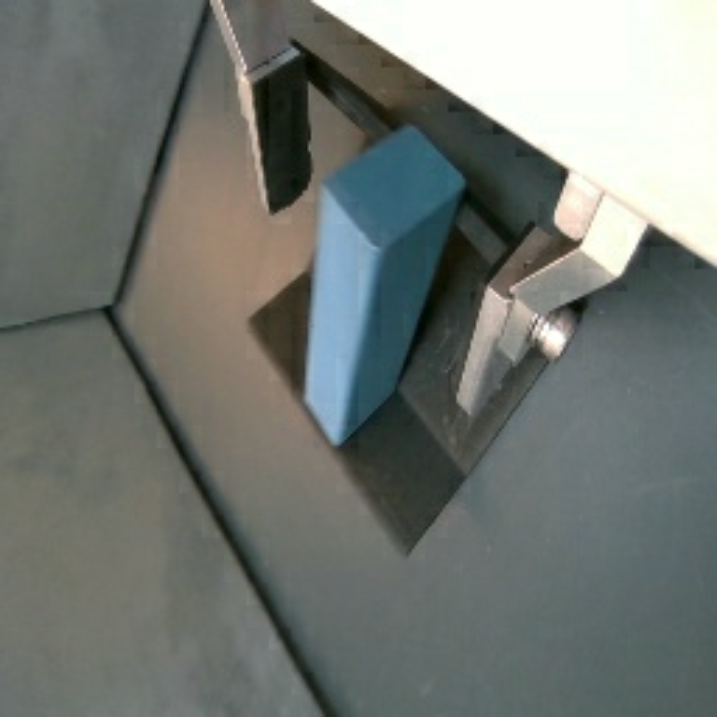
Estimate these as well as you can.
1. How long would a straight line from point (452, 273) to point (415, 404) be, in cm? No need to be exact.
5 centimetres
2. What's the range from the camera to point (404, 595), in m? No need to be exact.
0.24 metres
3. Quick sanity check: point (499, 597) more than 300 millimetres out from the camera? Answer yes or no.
No
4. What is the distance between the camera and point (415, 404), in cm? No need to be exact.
22 centimetres
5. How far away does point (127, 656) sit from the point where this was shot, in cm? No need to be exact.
27 centimetres
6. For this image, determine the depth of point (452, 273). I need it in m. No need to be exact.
0.20 metres
